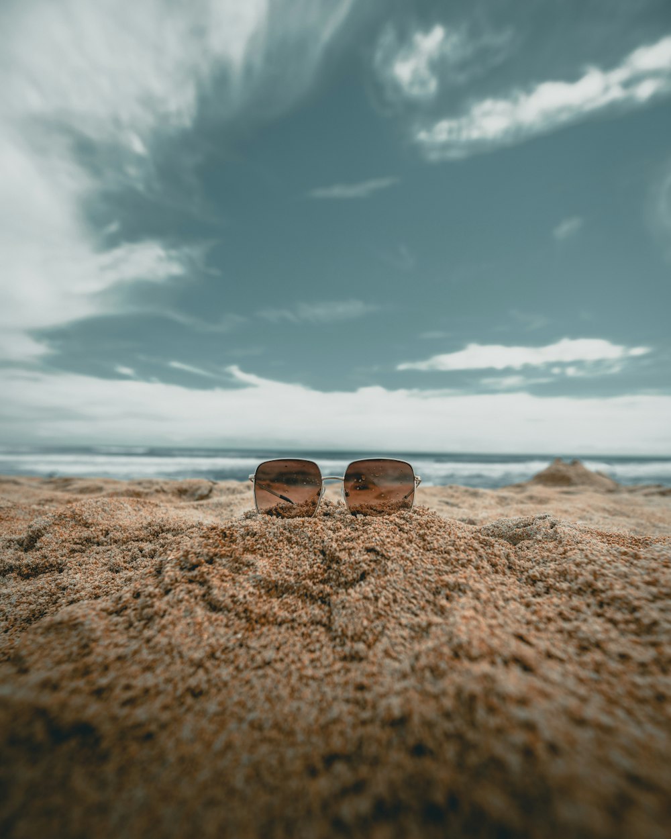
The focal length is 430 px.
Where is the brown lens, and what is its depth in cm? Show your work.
Pixel: (379, 486)
Edges: (345, 488), (413, 485)
Apparent size = sqrt((413 - 345)**2 + (488 - 485)**2) = 68 px
Actual size ~ 5.7 cm
Depth = focal length * actual size / apparent size = 430 * 5.7 / 68 = 36.0 cm
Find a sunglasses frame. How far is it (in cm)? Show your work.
Pixel: (336, 479)
Edges: (249, 479), (420, 477)
Apparent size = sqrt((420 - 249)**2 + (479 - 477)**2) = 171 px
Actual size ~ 14.9 cm
Depth = focal length * actual size / apparent size = 430 * 14.9 / 171 = 37.5 cm
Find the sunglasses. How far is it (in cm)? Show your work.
Pixel: (356, 487)
Edges: (254, 487), (420, 482)
Apparent size = sqrt((420 - 254)**2 + (487 - 482)**2) = 166 px
Actual size ~ 13.8 cm
Depth = focal length * actual size / apparent size = 430 * 13.8 / 166 = 35.7 cm
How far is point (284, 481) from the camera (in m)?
0.361
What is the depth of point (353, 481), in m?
0.359
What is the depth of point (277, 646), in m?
0.216
